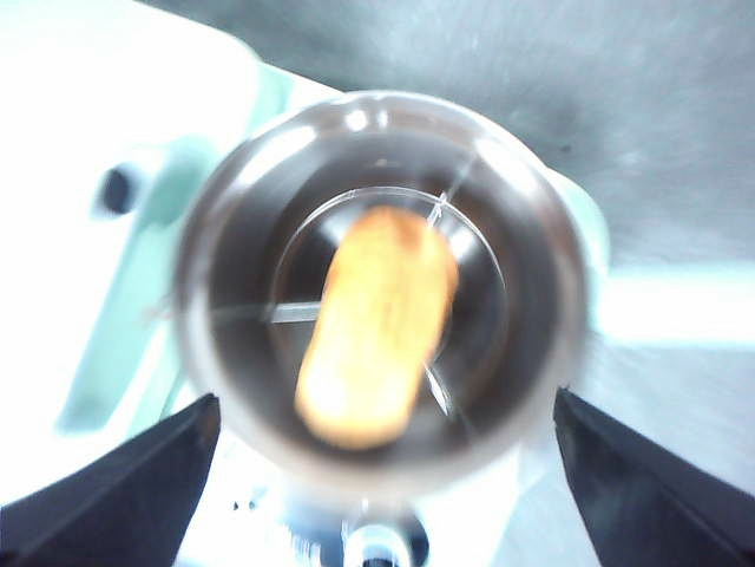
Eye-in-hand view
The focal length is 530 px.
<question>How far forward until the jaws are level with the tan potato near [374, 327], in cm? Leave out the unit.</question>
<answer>7.0</answer>
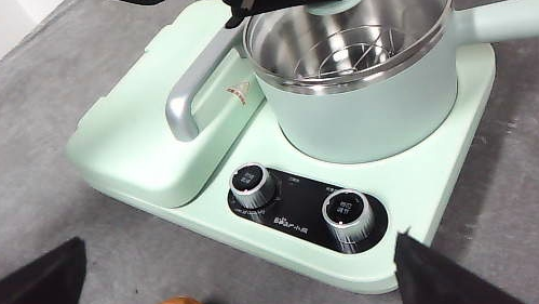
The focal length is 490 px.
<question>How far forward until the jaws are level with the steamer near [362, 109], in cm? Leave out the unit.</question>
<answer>21.9</answer>
